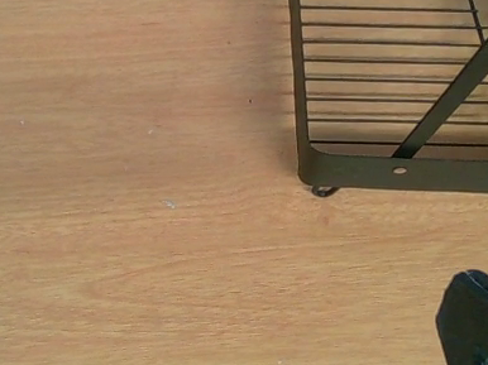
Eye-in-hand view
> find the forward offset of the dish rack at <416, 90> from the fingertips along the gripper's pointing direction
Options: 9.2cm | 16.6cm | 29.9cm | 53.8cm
29.9cm
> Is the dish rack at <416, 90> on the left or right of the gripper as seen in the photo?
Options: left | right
right
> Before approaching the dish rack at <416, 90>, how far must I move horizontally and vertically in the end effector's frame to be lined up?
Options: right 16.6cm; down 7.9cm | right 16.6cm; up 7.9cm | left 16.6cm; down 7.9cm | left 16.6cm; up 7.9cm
right 16.6cm; down 7.9cm
